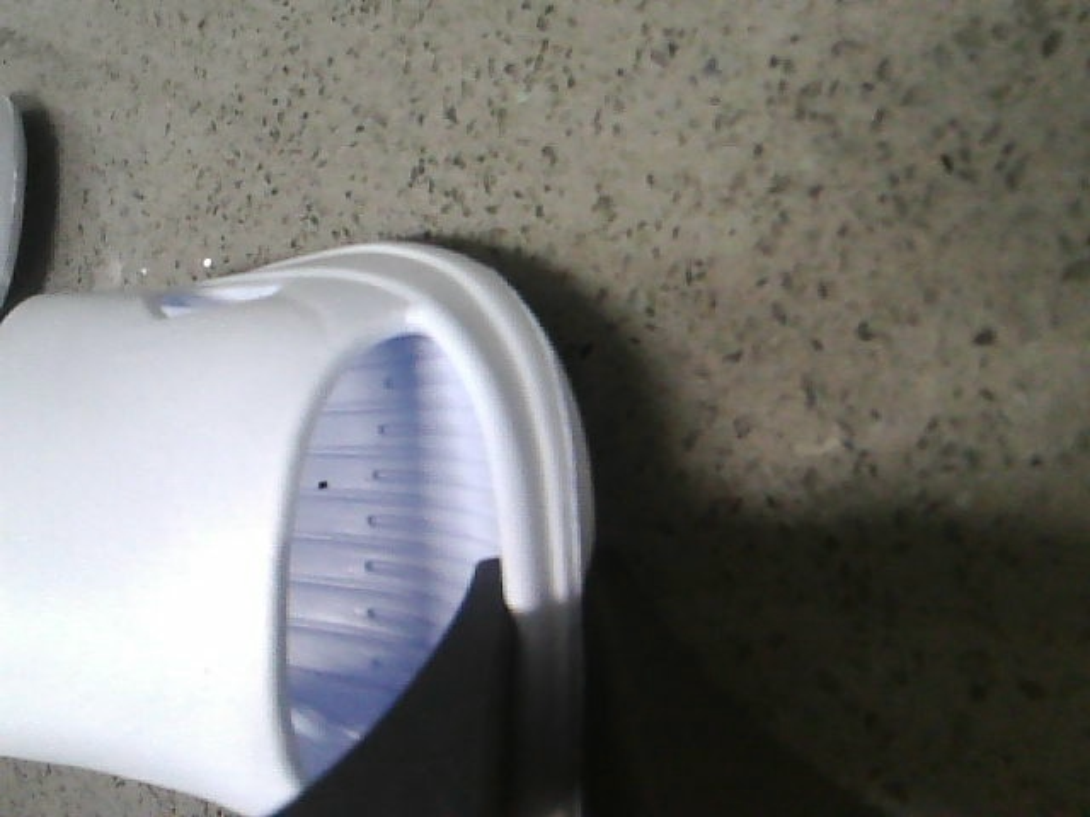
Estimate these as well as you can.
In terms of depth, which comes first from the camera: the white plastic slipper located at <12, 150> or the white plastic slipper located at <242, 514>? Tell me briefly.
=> The white plastic slipper located at <242, 514> is closest.
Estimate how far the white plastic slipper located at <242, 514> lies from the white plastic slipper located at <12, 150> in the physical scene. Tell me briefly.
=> 21.7 cm or so.
